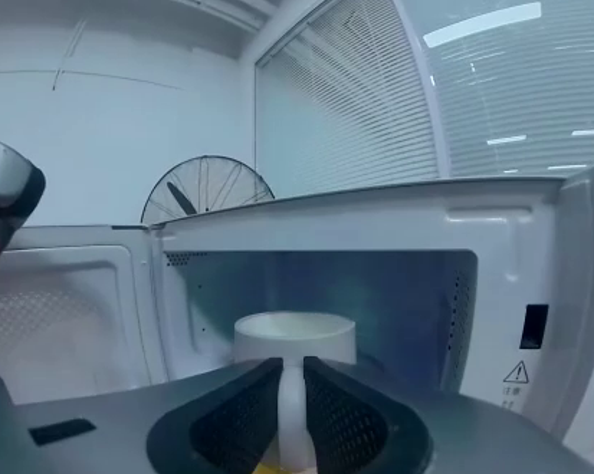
Between pixel column 252, row 188 and pixel column 419, row 128, the one lying at greater depth is pixel column 252, row 188.
Pixel column 207, row 82 lies at a distance from pixel column 158, row 217 of about 118.0 cm.
The picture puts pixel column 158, row 217 at a depth of 103.8 cm.
Along the camera's viewing axis, pixel column 207, row 82 is 144.5 cm out.
